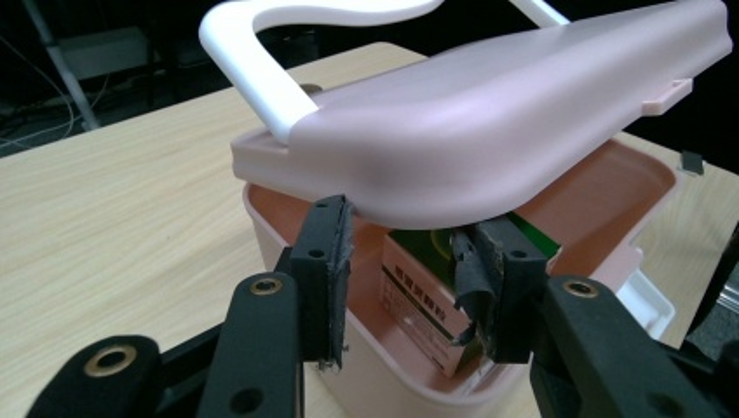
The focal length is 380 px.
Need depth of the surface at (x=670, y=251) from the camera. Measure in cm.

approximately 34.8 centimeters

How much distance separates the camera from the surface at (x=154, y=215), in cm?

approximately 36.5 centimeters

Give the pixel coordinates of a carton.

(x=419, y=295)

Point to the lid, then give the depth in cm.

(x=487, y=131), 9.3 centimeters

